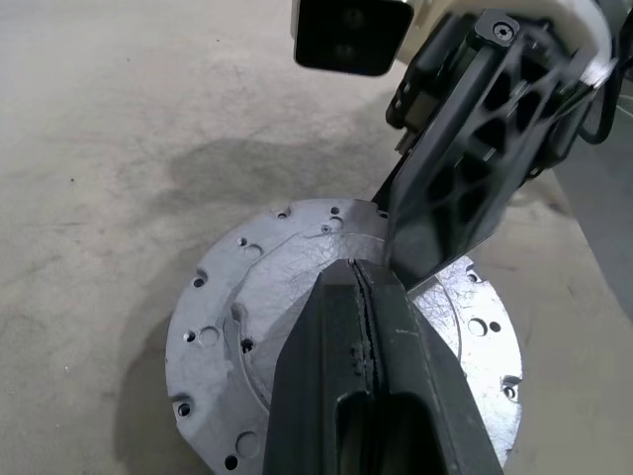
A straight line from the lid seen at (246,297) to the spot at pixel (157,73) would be 201 mm long.
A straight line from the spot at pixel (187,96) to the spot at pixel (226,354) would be 185 mm long.
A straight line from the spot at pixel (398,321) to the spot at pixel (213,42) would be 281 mm long.
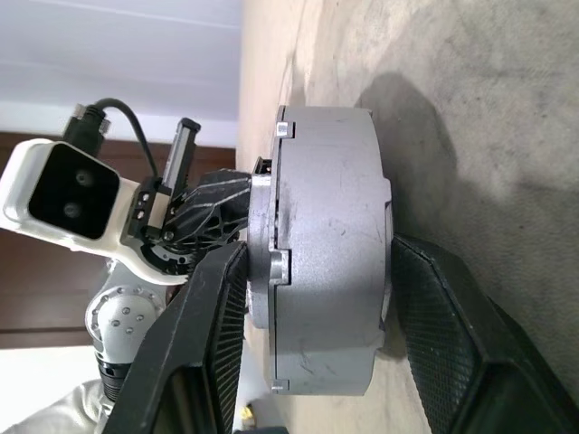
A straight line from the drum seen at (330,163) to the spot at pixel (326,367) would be 55 mm long.
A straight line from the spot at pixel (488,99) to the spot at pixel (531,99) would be 12 mm long.
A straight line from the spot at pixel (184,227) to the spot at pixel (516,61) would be 151 mm long.
